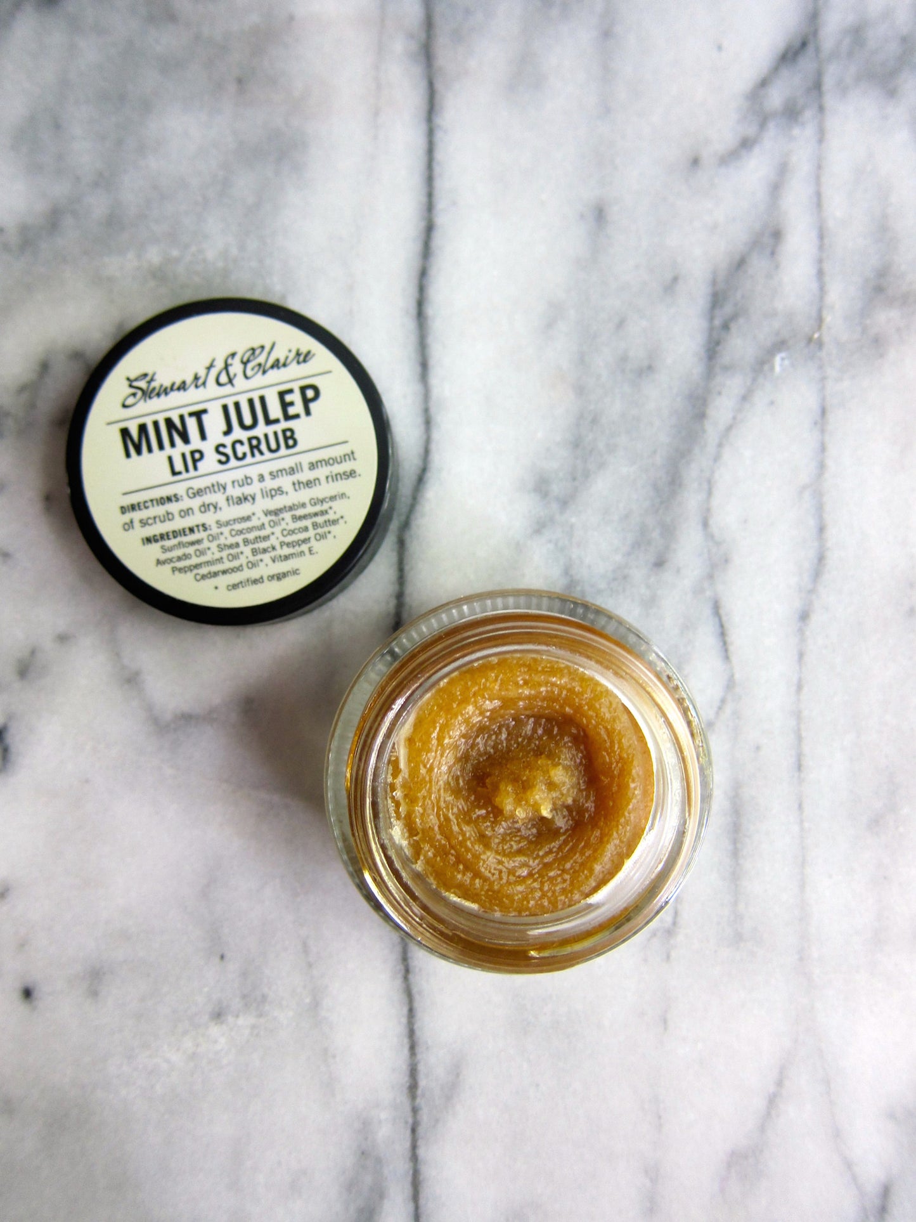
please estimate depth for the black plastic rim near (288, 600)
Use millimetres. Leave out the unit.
150
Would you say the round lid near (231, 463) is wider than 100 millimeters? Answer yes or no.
no
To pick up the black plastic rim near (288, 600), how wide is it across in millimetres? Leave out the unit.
46
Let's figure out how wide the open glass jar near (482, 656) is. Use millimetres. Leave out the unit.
50
